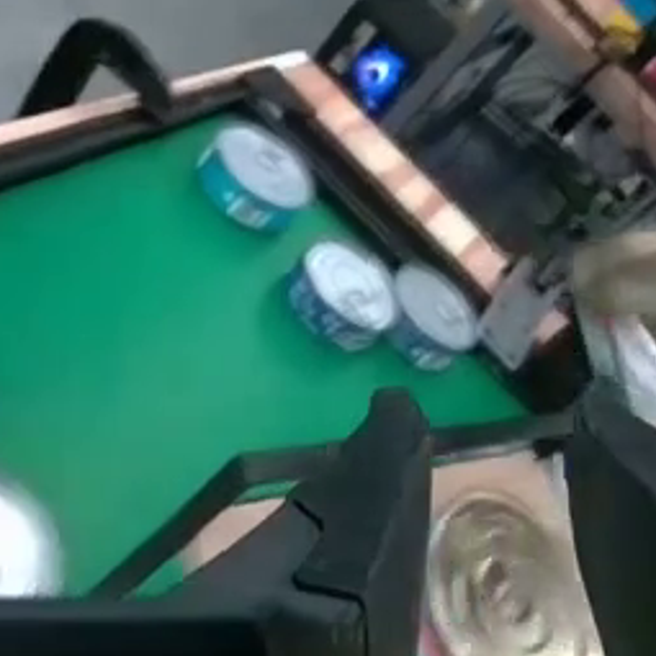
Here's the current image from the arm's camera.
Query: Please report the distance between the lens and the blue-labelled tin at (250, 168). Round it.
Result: Approx. 63 cm.
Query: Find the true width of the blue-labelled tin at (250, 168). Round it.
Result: Approx. 8 cm.
